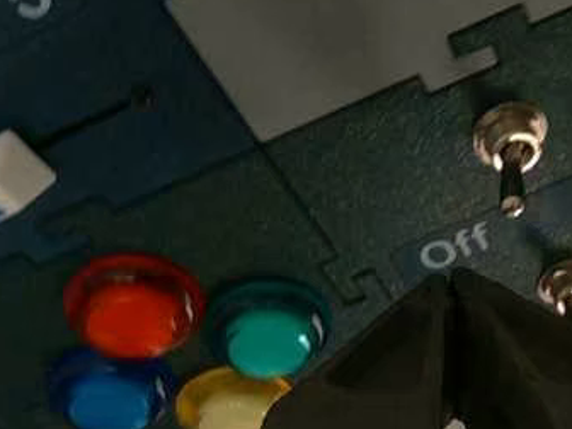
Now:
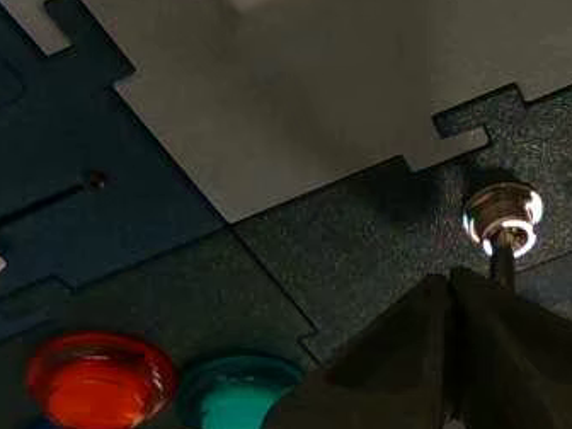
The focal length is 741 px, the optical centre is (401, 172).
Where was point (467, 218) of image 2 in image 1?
[477, 137]
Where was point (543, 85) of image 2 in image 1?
[547, 6]
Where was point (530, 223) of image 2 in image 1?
[536, 140]
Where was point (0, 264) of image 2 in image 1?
[53, 177]
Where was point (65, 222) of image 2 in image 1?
[111, 139]
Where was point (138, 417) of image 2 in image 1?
[168, 344]
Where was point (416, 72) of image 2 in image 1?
out of view
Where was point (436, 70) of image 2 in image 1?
out of view
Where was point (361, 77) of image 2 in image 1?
out of view
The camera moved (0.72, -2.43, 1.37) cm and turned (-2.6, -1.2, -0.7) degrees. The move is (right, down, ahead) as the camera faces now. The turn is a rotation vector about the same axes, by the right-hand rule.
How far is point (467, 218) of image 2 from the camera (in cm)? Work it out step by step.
In image 1: (477, 137)
Lens distortion: small
With the camera's turn undone = (477, 137) rotated by (2.6, 1.2, 0.7) degrees = (494, 104)
Parallax in y = 104 - 218 = -114 px
Pixels from centre = 104 - 172 = -68 px
Depth = (focal length × move down - pixels from centre × move ahead) / parallax = (741 × (-2.43) - (-68) × 1.37) / (-114) = (-1800.63 - (-93.16)) / (-114) = -1707.47 / (-114) = 15.0 cm
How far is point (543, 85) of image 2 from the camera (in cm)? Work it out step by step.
In image 1: (547, 6)
Lens distortion: small
With the camera's turn undone = (547, 6) rotated by (2.6, 1.2, 0.7) degrees = (567, -29)
Parallax in y = -29 - 85 = -114 px
Pixels from centre = -29 - 172 = -201 px
Depth = (focal length × move down - pixels from centre × move ahead) / parallax = (741 × (-2.43) - (-201) × 1.37) / (-114) = (-1800.63 - (-275.37)) / (-114) = -1525.26 / (-114) = 13.4 cm
